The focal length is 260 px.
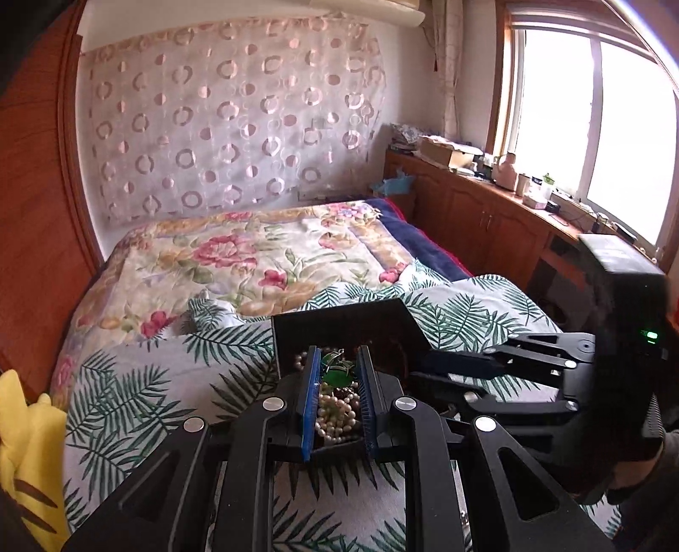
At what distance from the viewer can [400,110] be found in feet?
5.868

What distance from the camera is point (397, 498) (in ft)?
0.502

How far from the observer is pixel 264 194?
6.091 ft

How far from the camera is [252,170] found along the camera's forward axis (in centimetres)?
170.9

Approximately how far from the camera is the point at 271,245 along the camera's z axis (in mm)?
1010

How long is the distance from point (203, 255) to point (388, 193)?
1.309 meters

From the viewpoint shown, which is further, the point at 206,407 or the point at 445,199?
the point at 445,199

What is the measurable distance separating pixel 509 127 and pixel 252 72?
187.2 cm

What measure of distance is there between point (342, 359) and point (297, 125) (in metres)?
1.890

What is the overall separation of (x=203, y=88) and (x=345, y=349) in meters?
1.915

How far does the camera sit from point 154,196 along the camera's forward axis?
4.858 feet

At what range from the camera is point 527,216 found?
3.368 ft

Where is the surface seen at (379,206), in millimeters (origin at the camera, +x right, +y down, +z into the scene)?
(225, -459, 1384)

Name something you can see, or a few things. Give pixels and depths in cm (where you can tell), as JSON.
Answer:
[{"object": "floral quilt", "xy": [238, 259], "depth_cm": 91.1}, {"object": "black open box", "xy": [340, 321], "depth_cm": 24.8}, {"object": "yellow plush toy", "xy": [26, 450]}]

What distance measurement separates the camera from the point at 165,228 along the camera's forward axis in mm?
1034

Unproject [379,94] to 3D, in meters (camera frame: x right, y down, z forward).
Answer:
(0.319, -1.546, 1.635)

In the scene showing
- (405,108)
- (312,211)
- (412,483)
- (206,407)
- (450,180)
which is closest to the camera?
(412,483)

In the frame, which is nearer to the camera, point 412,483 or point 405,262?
point 412,483
